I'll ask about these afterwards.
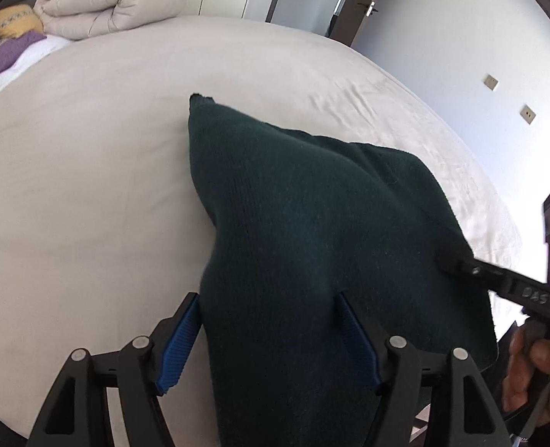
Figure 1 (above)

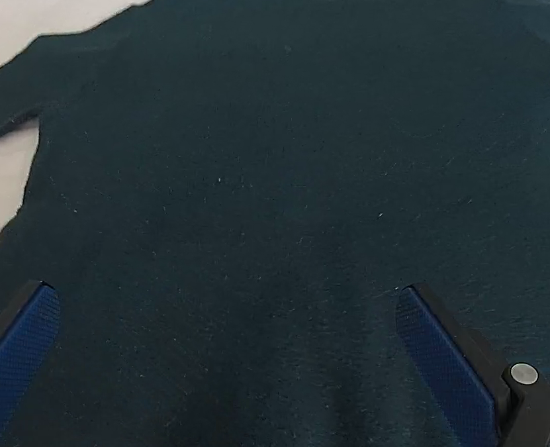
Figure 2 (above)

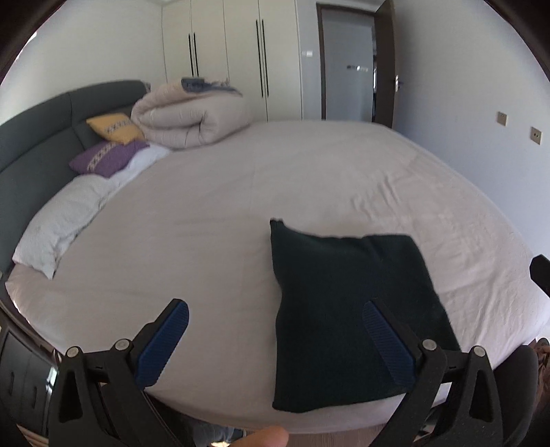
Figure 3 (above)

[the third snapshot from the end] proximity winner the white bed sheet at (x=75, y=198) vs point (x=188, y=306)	point (x=188, y=306)
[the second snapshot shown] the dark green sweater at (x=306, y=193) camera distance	0.25 meters
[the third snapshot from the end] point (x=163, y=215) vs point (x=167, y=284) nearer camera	point (x=167, y=284)
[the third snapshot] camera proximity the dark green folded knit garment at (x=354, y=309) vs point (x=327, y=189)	the dark green folded knit garment at (x=354, y=309)
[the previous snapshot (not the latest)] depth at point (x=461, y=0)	0.31 meters
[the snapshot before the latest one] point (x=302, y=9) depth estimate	0.34 meters
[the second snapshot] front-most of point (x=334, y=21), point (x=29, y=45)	point (x=334, y=21)
